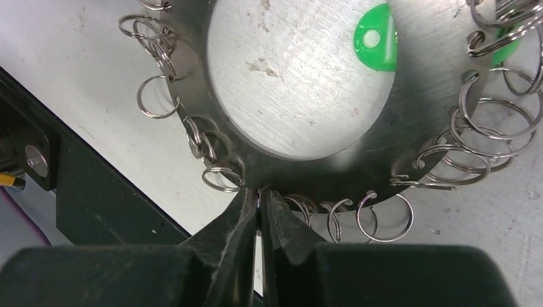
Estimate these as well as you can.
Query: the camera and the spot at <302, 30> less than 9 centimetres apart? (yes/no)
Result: no
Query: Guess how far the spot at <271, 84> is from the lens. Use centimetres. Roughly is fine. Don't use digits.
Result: thirteen centimetres
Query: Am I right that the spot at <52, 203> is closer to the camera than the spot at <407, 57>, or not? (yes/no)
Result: no
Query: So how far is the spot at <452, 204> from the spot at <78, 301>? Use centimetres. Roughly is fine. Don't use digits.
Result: thirteen centimetres
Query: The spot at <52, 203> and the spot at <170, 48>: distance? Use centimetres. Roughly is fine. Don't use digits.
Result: twenty-four centimetres
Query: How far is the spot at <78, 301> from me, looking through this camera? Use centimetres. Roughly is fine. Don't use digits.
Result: three centimetres
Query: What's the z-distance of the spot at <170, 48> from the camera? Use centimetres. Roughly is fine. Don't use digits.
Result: fifteen centimetres
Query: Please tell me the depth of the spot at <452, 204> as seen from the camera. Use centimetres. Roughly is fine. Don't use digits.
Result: twelve centimetres
